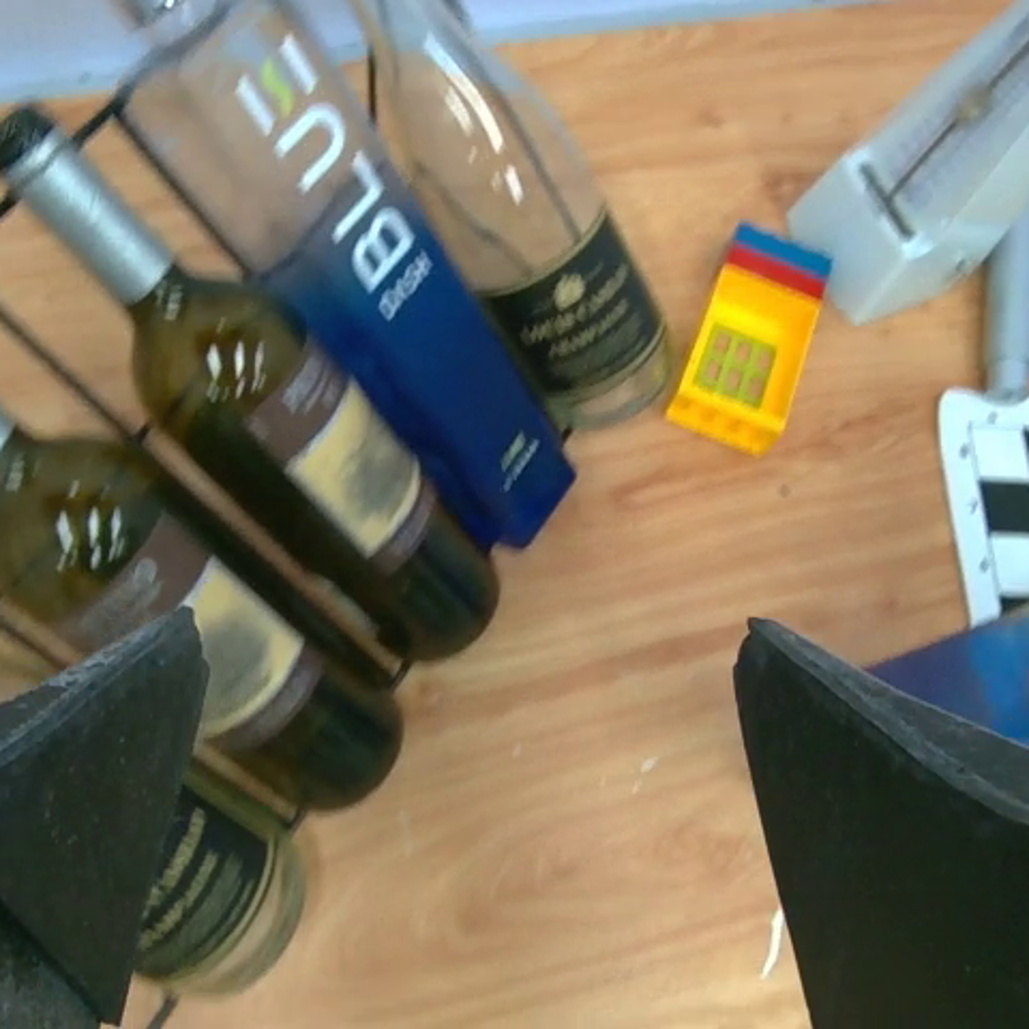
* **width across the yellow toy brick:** 63 millimeters
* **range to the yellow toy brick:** 557 millimeters
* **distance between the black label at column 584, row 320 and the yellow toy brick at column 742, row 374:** 144 millimeters
